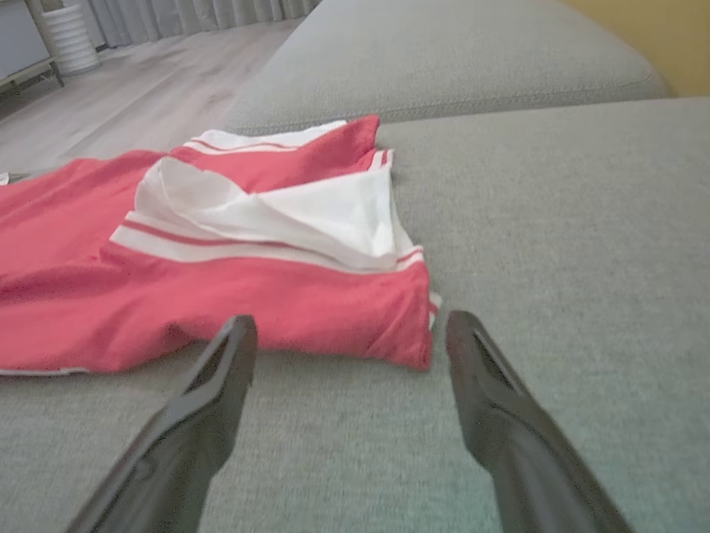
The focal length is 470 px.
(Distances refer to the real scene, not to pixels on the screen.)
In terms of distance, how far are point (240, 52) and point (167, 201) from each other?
9.160 feet

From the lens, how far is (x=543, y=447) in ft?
0.24

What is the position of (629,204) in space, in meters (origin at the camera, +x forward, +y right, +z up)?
(0.242, 0.138, 0.031)

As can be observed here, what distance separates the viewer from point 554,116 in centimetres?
36.8

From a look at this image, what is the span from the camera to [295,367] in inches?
7.29

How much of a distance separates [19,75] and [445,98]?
8.829 ft

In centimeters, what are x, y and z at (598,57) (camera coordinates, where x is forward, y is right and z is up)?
(57.0, 28.6, 24.6)

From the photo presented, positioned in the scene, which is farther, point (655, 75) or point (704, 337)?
point (655, 75)

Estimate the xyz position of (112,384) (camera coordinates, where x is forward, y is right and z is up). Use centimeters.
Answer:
(19.5, -10.2, -5.0)

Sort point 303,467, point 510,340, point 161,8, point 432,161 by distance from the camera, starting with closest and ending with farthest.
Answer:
point 303,467 → point 510,340 → point 432,161 → point 161,8

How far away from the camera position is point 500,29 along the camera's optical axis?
2.212ft

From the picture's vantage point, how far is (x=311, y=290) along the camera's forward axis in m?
0.19

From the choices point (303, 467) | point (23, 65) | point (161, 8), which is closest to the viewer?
point (303, 467)

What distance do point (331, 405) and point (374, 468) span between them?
0.094 ft

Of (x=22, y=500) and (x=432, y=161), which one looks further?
(x=432, y=161)

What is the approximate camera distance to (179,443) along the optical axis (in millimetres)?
72

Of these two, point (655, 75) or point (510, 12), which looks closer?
point (655, 75)

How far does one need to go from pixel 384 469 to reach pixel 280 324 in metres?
0.07

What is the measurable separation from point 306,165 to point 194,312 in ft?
0.47

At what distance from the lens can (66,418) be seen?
18.5 cm

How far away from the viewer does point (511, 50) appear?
0.60 metres

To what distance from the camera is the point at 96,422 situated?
18.2cm

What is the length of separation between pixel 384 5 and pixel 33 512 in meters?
1.00
